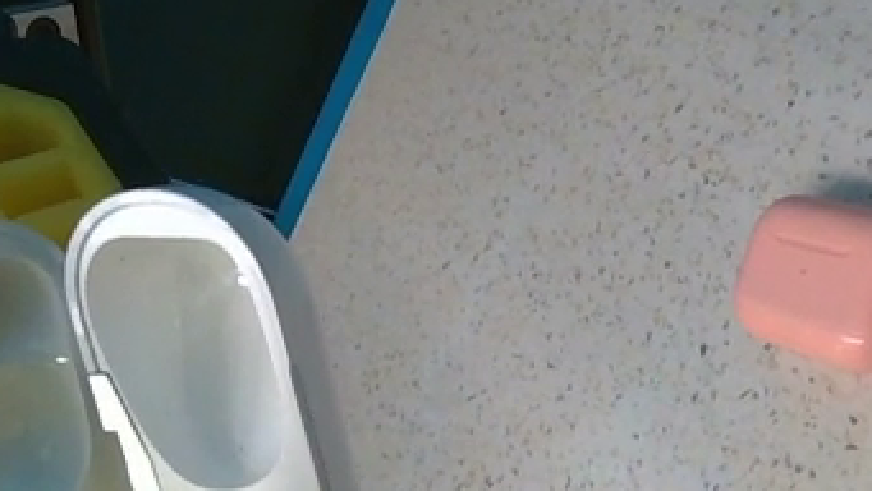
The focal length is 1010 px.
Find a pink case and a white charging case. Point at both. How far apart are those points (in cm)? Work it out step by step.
Pink case: pixel (837, 285), depth ~ 26.9 cm
White charging case: pixel (108, 451), depth ~ 10.7 cm
Offset across the image ~ 14.1 cm
Depth offset = 26.9 - 10.7 = 16.2 cm
Distance = sqrt(offset across the image**2 + depth offset**2) = sqrt(14.1**2 + 16.2**2) = 21.5 cm
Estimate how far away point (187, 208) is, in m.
0.095
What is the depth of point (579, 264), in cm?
40.2
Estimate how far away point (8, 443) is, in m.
0.102
